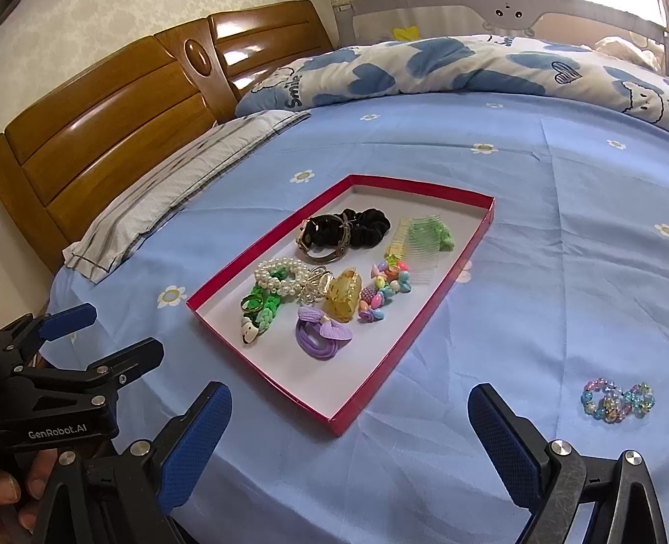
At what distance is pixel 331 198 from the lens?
1.335 ft

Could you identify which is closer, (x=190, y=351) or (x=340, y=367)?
(x=340, y=367)

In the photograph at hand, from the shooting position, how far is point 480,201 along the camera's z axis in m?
0.311

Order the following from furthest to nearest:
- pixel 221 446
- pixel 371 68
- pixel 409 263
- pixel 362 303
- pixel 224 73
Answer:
1. pixel 224 73
2. pixel 371 68
3. pixel 409 263
4. pixel 362 303
5. pixel 221 446

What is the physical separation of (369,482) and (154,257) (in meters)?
0.490

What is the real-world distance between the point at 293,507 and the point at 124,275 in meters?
0.498

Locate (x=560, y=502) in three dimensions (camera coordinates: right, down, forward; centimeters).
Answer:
(5.2, 5.1, 3.8)

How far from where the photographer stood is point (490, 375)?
0.597ft

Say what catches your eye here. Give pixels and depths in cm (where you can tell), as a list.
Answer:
- pastel bead bracelet [617, 400]
- green comb [422, 238]: 29.7 cm
- purple hair tie [319, 341]
- red-rimmed tray [390, 335]

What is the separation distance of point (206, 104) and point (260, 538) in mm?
1275

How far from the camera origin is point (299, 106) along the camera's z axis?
0.917m

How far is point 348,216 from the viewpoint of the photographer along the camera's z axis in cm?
34.5

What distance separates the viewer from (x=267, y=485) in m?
0.156

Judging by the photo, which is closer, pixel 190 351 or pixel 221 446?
pixel 221 446

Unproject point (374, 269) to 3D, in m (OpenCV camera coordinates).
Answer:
(0.035, -0.002, 0.262)

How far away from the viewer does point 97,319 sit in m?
0.371

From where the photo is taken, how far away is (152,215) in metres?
0.567

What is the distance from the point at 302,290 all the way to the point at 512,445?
23.8 cm
